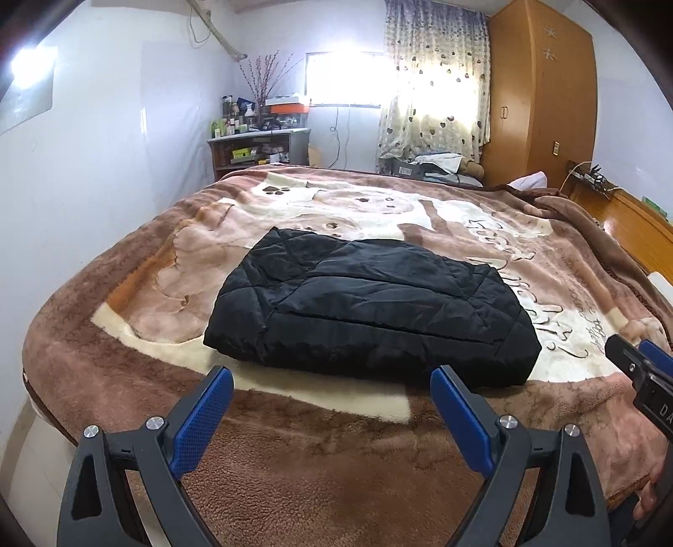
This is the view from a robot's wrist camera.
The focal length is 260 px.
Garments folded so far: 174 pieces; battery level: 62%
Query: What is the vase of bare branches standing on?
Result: the cluttered shelf unit in the corner
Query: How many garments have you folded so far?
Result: 174 pieces
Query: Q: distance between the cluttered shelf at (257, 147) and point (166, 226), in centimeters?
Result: 151.6 cm.
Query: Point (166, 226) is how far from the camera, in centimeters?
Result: 63.9 cm.
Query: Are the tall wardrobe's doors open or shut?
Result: The tall wardrobe's doors are shut.
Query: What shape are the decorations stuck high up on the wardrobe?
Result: star-shaped, like starfish
